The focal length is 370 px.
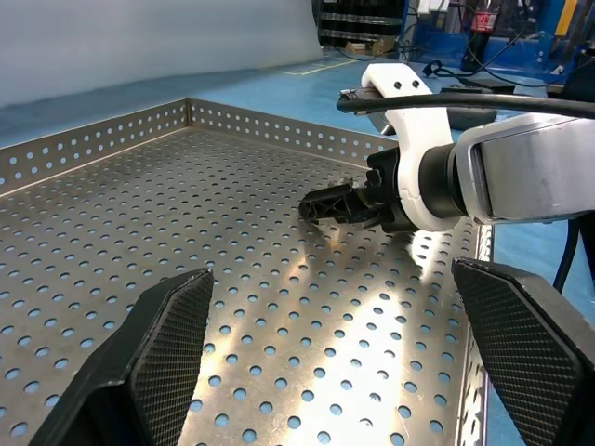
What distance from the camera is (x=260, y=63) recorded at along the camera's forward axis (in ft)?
3.047

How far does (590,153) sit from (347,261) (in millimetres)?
156

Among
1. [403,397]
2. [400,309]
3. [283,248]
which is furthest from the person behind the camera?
[283,248]

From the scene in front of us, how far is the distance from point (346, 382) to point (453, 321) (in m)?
0.084

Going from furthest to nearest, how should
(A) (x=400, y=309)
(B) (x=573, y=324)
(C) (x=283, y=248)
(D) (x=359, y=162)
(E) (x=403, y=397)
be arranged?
(D) (x=359, y=162), (C) (x=283, y=248), (A) (x=400, y=309), (E) (x=403, y=397), (B) (x=573, y=324)

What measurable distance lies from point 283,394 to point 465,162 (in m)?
0.156

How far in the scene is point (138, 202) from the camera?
323mm

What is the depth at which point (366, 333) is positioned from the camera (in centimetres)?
21.6

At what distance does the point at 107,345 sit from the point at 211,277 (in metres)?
0.039

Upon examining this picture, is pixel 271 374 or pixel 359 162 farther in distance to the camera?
pixel 359 162

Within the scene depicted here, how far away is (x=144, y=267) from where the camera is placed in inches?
9.94

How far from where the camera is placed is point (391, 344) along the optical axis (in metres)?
0.211

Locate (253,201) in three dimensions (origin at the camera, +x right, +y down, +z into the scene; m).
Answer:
(-0.041, -0.023, 0.340)

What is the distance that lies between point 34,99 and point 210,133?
0.304 m

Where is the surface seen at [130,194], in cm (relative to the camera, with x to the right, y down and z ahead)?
(-15.2, -2.9, 33.3)

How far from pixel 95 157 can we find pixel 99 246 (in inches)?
6.72

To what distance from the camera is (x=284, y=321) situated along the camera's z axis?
22.0 cm

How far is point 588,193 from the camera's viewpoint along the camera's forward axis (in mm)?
167

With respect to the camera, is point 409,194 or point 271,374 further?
point 409,194

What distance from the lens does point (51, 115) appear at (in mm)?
507

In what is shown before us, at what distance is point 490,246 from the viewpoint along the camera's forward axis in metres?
0.273

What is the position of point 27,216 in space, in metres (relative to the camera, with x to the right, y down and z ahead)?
(-0.218, -0.008, 0.292)

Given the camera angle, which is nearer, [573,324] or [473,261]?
[573,324]
